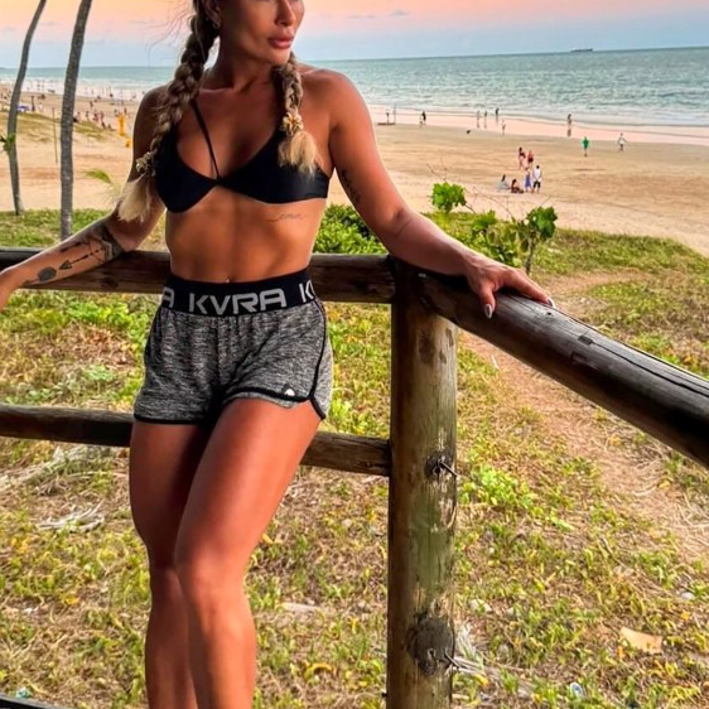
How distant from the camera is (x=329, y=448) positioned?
211 cm

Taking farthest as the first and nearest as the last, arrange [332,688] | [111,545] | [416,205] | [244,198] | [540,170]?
[540,170]
[416,205]
[111,545]
[332,688]
[244,198]

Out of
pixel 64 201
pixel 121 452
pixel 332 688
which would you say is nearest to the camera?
pixel 332 688

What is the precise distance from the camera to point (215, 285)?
180 cm

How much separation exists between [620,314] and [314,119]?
8.75 m

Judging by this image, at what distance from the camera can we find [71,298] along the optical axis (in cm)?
921

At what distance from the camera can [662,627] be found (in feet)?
13.4

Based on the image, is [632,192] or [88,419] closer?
[88,419]

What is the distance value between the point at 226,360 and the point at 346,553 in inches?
120

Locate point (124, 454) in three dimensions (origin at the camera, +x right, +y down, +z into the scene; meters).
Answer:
(-1.45, 0.63, 5.95)

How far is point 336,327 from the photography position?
27.3 ft

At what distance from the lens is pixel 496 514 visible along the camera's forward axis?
5.11 metres

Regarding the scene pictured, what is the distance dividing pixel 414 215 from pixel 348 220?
9.19 meters

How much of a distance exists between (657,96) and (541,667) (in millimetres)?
65661

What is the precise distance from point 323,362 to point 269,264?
22 cm

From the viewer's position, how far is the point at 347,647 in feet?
12.8

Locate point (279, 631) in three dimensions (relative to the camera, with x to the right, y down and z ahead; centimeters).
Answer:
(-32, 117, 399)

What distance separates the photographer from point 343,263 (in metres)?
1.97

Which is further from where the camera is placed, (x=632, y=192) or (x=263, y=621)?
(x=632, y=192)

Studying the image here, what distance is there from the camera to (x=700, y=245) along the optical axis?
17000 mm

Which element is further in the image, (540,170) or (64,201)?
(540,170)

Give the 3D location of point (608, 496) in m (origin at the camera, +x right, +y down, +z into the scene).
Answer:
(1.51, 0.84, 5.58)

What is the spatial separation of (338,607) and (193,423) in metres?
2.60
